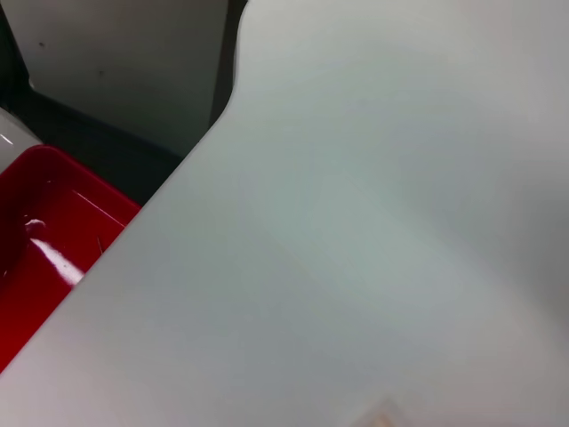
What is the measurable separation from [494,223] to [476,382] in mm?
66

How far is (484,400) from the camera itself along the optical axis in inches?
7.95

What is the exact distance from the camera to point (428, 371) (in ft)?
0.661

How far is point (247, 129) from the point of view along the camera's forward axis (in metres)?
0.221

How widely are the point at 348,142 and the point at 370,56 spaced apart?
0.046m

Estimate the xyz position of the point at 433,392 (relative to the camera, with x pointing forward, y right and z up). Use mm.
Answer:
(199, 53, -65)

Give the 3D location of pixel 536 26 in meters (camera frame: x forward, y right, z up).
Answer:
(0.270, 0.122, 0.094)

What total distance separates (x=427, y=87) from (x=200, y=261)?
0.425 feet

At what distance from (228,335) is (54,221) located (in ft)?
1.830

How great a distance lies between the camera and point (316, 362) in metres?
0.195

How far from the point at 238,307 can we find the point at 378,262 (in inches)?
2.28

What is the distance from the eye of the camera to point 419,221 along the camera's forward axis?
0.222m

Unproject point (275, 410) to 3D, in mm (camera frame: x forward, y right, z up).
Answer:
(187, -5, -67)

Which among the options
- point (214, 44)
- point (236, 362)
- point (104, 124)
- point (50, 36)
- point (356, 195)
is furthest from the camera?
point (104, 124)

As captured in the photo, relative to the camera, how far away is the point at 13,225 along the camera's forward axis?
0.658 meters

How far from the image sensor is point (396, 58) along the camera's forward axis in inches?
9.75

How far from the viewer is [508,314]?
0.215 metres

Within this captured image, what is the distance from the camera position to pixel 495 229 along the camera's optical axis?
22.7 centimetres

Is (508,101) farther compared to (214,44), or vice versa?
(214,44)

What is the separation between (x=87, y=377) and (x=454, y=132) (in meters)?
0.177

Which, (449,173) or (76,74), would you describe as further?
(76,74)

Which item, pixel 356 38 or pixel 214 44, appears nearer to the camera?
pixel 356 38

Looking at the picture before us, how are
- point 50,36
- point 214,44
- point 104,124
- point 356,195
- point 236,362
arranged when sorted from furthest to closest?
point 104,124
point 50,36
point 214,44
point 356,195
point 236,362
